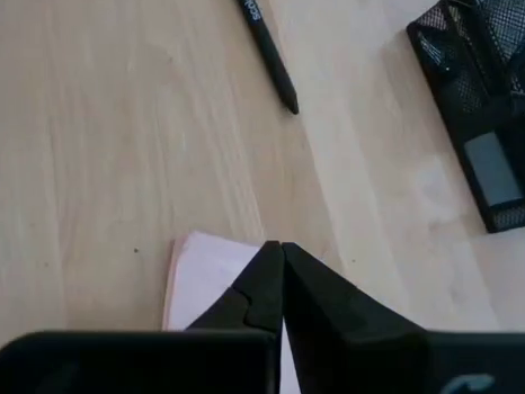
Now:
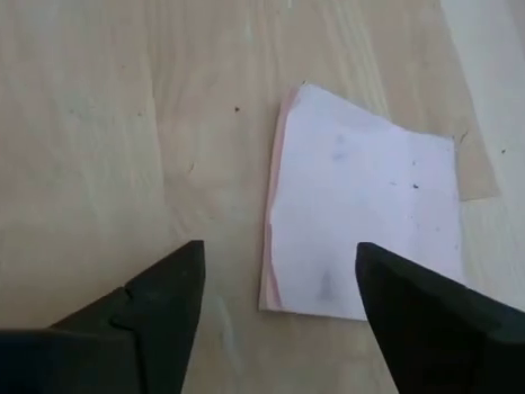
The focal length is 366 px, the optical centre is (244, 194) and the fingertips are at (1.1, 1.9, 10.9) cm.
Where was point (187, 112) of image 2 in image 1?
[91, 257]
